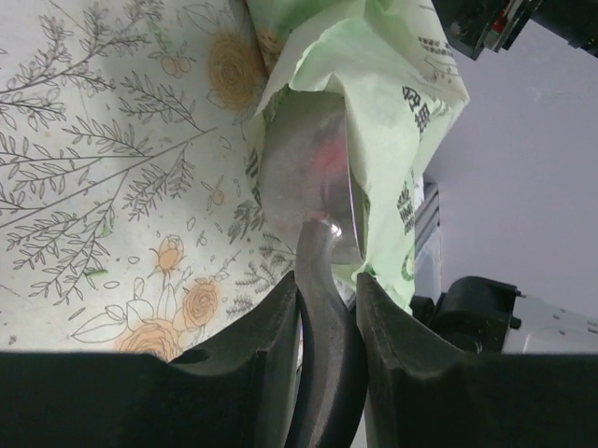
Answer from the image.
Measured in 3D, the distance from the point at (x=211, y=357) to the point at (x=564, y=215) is 26.0 in.
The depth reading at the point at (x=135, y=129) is 7.9 in.
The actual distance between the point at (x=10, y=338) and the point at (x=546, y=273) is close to 27.7 in.
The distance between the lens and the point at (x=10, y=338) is 6.4 in.
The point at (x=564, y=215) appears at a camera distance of 22.8 in.
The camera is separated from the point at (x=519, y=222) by 24.4 in.
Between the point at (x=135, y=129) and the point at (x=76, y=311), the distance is 3.5 in.
